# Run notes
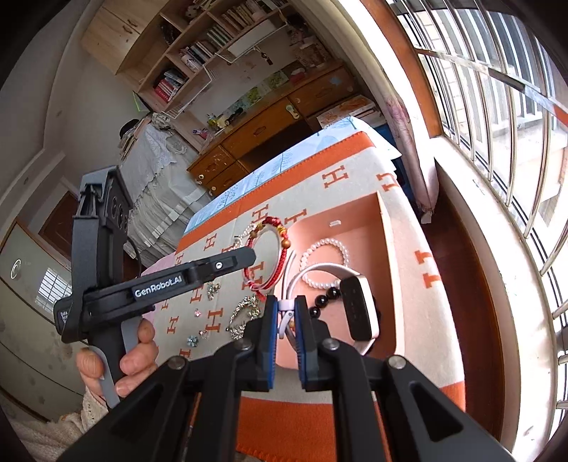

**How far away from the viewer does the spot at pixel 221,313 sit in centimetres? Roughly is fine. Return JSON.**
{"result_cm": 35}

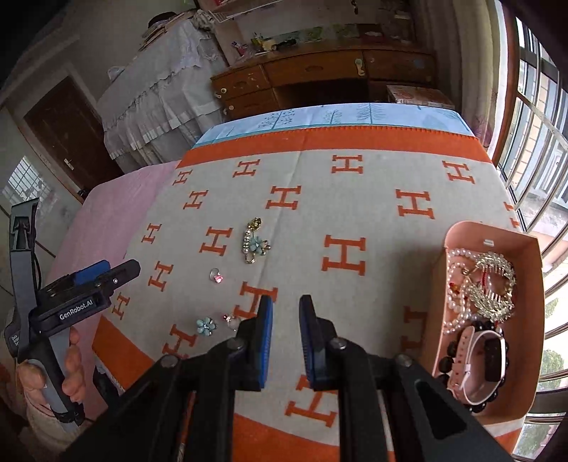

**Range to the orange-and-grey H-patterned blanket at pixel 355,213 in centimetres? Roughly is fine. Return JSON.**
{"result_cm": 25}

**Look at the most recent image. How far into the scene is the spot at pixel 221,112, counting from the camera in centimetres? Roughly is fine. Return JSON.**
{"result_cm": 118}

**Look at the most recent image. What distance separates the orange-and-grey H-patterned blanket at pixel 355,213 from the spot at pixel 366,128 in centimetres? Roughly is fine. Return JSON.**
{"result_cm": 20}

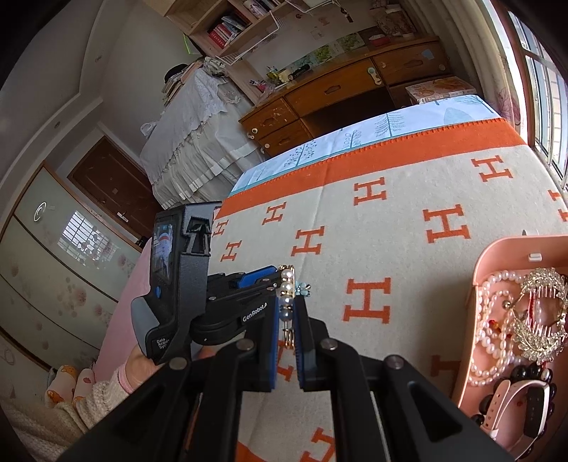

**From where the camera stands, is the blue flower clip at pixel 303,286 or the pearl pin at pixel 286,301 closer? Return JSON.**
{"result": "pearl pin"}

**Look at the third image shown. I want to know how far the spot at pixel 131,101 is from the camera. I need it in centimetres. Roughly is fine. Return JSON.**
{"result_cm": 156}

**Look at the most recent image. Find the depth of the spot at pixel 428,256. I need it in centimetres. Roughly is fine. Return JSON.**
{"result_cm": 17}

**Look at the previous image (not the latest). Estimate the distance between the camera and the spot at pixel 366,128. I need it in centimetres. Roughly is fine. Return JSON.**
{"result_cm": 33}

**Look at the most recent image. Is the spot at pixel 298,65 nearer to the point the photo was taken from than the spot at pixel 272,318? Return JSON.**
{"result": false}

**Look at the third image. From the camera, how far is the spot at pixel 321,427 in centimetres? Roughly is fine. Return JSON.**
{"result_cm": 14}

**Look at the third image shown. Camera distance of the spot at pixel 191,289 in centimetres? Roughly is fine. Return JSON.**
{"result_cm": 14}

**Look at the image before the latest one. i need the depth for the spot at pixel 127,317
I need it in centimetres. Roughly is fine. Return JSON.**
{"result_cm": 27}

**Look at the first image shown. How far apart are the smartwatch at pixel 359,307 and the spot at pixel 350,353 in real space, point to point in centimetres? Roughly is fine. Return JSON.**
{"result_cm": 6}

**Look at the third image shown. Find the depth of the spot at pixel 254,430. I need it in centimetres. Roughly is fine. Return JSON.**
{"result_cm": 16}

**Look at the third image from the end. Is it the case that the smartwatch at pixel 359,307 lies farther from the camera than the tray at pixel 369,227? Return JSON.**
{"result": false}

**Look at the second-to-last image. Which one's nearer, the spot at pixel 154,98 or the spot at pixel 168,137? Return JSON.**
{"result": "spot at pixel 154,98"}

